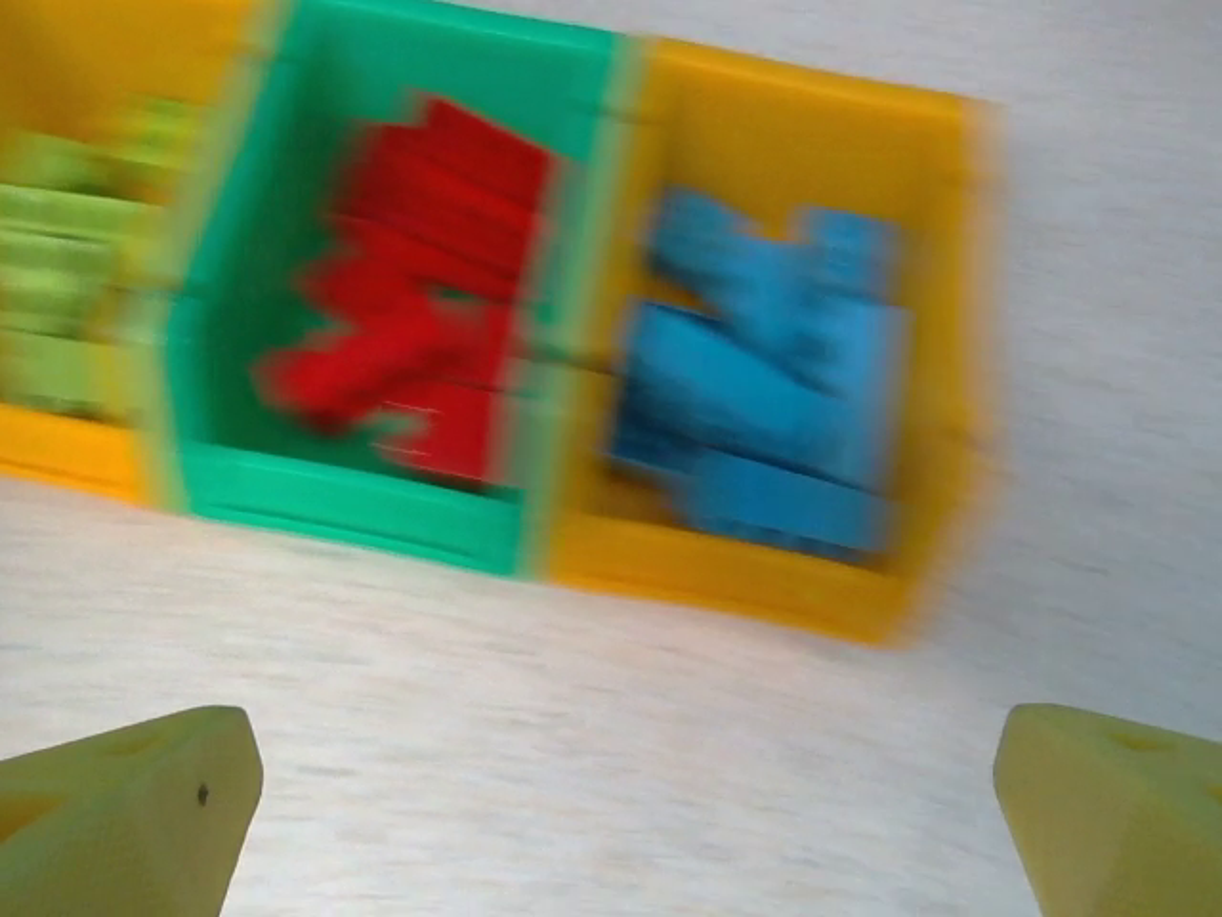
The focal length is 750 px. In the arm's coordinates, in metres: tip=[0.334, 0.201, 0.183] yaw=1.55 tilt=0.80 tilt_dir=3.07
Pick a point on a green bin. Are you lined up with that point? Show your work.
Green bin: pixel (344, 507)
Spot straight below the gripper: (598, 735)
Offset right in the image ≈ -0.080 m
Offset up in the image ≈ 0.067 m
Image right, in the arm's axes = (cos(yaw), sin(yaw)) = (cos(1.55), sin(1.55)) = (0.021, 1.000)
Image up, in the arm's axes = (-sin(yaw), cos(yaw)) = (-1.000, 0.021)
Move = offset right × image right + offset up × image up = -0.080 × (0.021, 1.000) + 0.067 × (-1.000, 0.021) = (-0.069, -0.079) m
Target = tip + move = (0.334, 0.201) + (-0.069, -0.079) = (0.265, 0.122) m
Length of the move = √((-0.069)² + (-0.079)²) = 0.105 m
Lined up (within 0.02 m)? 0.105 ≥ 0.02, so no
